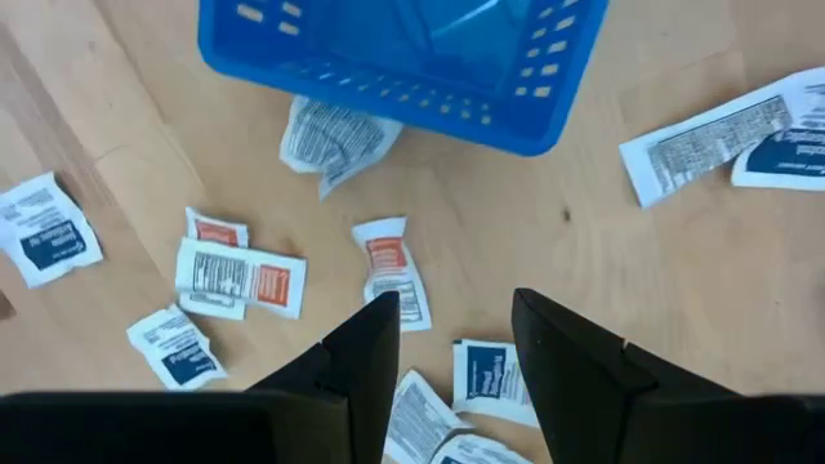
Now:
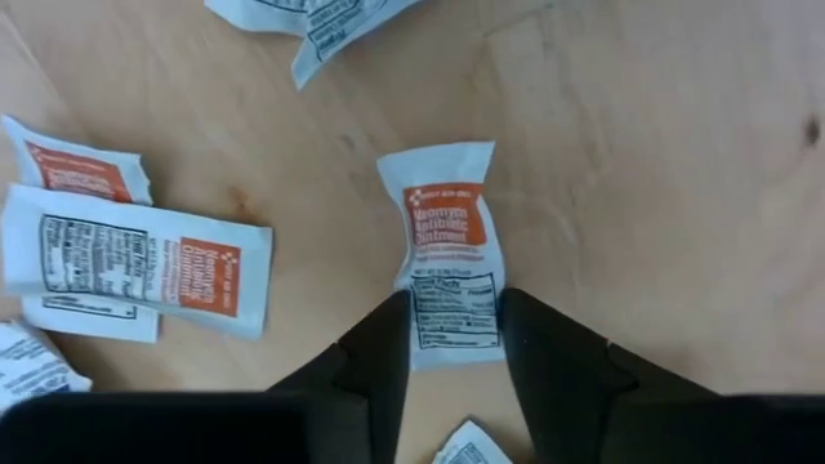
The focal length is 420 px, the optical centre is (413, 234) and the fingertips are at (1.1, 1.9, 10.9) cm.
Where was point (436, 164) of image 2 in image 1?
[379, 229]
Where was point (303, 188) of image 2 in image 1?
[321, 240]
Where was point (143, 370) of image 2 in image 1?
[235, 335]
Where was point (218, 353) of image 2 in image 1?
[274, 327]
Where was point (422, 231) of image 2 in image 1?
[376, 261]
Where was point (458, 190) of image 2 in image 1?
[391, 240]
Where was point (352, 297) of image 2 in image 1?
[344, 295]
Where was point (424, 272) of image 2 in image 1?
[379, 282]
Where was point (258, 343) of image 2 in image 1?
[296, 320]
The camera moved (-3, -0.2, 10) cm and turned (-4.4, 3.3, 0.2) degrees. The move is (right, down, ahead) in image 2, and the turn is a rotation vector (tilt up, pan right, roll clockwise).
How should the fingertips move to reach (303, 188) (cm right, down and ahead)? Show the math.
In image 1: (321, 240)
Lens distortion: small, but the shift is too small to rely on once the turn is undone
Depth ≈ 10.0 cm
Right of the camera = (x - centre x) × depth / focal length = (303 - 413) × 10.0 / 420 = -2.6 cm
Down from the camera = (y - centre y) × depth / focal length = (188 - 234) × 10.0 / 420 = -1.1 cm
Offset = (right, down, depth) - fingertips = (-2.6, -1.1, 10.0) - (1.1, 1.9, 10.9) = (-3.7, -3.0, -0.9) cm
Between the fingers? no
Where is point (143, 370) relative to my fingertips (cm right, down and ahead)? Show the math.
In image 1: (235, 335)
Lens distortion: small
Corrected for the turn = (235, 335) rotated by (4.4, -3.3, -0.2) degrees = (209, 304)
Shift in x = 209 - 143 = 66 px
Pixels from centre = 209 - 413 = -204 px
Depth = (focal length × move right - pixels from centre × move ahead) / shift = (420 × (-3) - (-204) × 10) / 66 = (-1260 - (-2040)) / 66 = 780 / 66 = 11.8 cm
Right of the camera = (x - centre x) × depth / focal length = (143 - 413) × 11.8 / 420 = -7.6 cm
Down from the camera = (y - centre y) × depth / focal length = (370 - 234) × 11.8 / 420 = 3.8 cm
Offset = (right, down, depth) - fingertips = (-7.6, 3.8, 11.8) - (1.1, 1.9, 10.9) = (-8.7, 1.9, 0.9) cm
Between the fingers? no
